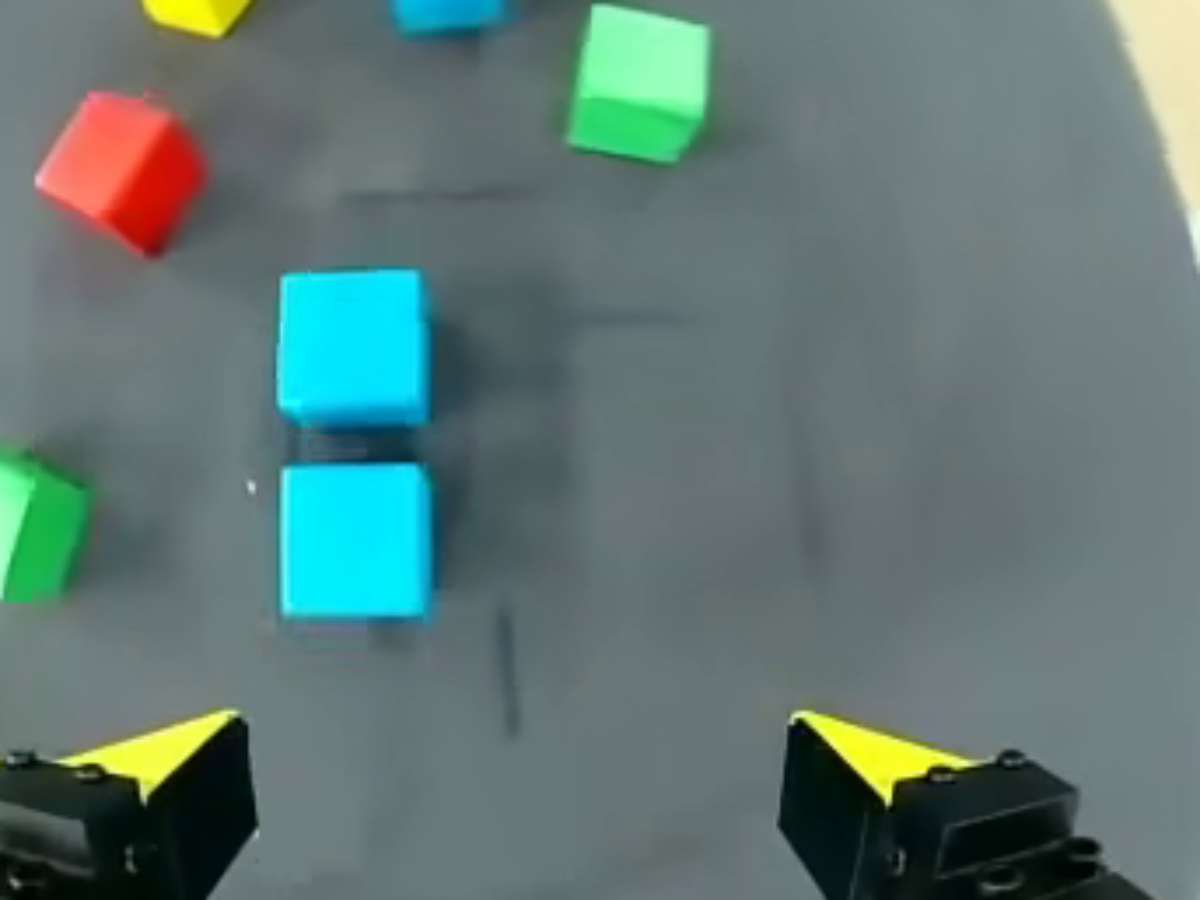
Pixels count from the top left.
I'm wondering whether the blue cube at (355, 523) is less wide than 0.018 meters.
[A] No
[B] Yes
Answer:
[A]
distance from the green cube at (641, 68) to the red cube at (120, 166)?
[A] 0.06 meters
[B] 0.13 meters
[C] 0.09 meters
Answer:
[B]
